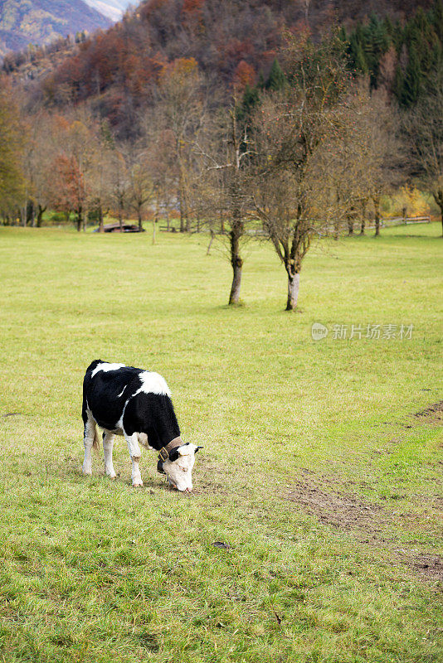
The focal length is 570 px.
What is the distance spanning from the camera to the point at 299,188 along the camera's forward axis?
2481 cm

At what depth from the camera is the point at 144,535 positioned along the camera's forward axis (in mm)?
6125

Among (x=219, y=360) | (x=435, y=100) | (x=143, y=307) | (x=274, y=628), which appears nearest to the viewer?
(x=274, y=628)

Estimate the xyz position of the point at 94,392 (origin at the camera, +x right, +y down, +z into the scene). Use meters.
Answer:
(-1.86, 0.89, 8.31)

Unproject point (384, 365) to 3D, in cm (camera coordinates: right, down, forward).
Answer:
(515, 106, 1795)

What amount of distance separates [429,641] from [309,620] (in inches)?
41.4

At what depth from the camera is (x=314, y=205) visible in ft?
82.6

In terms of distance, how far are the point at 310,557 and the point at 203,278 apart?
3352 centimetres

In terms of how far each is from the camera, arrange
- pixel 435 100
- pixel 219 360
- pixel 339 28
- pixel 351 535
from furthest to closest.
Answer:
pixel 435 100 → pixel 339 28 → pixel 219 360 → pixel 351 535

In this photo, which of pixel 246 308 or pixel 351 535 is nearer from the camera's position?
pixel 351 535

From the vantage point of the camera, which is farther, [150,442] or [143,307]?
[143,307]

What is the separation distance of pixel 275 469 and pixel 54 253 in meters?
45.6

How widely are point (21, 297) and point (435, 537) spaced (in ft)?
93.9

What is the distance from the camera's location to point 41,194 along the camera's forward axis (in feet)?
242

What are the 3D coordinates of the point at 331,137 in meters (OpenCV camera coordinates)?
(4.82, -8.54, 24.92)

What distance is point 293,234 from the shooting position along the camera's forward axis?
2559 centimetres

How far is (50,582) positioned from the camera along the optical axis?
5.12 metres

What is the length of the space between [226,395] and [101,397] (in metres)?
7.13

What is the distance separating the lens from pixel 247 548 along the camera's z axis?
6.28 metres

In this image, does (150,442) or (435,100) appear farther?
(435,100)

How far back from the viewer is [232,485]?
29.2 ft

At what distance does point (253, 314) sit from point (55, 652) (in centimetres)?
2266

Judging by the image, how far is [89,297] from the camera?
31.9 metres
